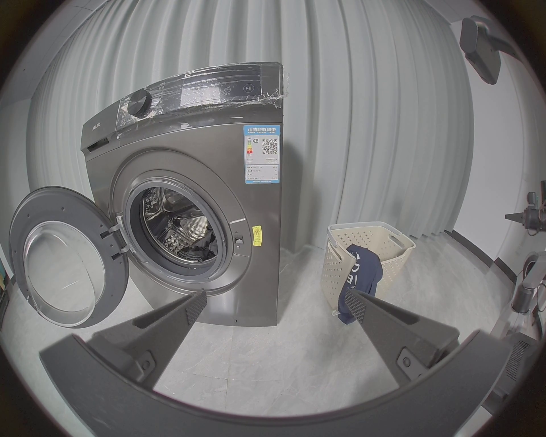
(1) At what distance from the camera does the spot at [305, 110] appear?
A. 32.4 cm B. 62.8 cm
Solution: B
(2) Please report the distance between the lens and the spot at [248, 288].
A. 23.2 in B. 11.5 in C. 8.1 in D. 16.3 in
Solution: D
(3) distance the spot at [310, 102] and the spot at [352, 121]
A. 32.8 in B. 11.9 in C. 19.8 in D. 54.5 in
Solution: B
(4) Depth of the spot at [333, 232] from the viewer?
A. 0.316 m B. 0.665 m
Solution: B
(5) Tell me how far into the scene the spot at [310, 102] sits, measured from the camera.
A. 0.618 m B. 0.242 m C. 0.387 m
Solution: A
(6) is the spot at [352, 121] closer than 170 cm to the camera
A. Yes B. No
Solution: A
